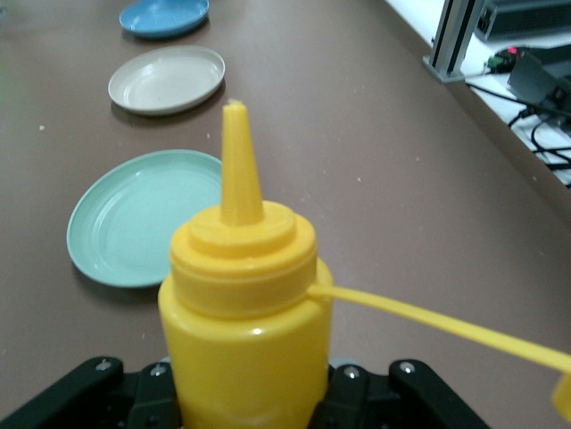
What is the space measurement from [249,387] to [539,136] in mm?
551

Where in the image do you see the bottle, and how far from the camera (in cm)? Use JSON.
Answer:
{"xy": [243, 332], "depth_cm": 8.2}

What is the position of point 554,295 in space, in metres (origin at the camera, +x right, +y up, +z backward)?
(0.257, -0.076, -0.329)

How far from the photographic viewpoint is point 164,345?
12.72 inches

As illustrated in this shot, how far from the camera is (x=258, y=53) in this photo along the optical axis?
2.181 feet

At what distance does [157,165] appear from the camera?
45.8 centimetres

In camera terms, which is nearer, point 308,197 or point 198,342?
point 198,342

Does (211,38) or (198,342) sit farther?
(211,38)

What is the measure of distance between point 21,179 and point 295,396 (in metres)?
0.55

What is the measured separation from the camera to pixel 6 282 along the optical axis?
37.7 cm

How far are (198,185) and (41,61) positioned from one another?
1.800 feet

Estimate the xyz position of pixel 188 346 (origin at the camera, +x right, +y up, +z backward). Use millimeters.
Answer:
(-25, -33, -86)

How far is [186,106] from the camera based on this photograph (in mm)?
539

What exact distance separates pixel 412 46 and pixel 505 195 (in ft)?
1.25

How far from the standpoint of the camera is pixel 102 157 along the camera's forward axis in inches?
19.68

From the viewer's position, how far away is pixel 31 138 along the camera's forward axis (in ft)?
1.78

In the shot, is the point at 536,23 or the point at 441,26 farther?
the point at 536,23

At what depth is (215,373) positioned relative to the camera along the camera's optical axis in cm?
8.6
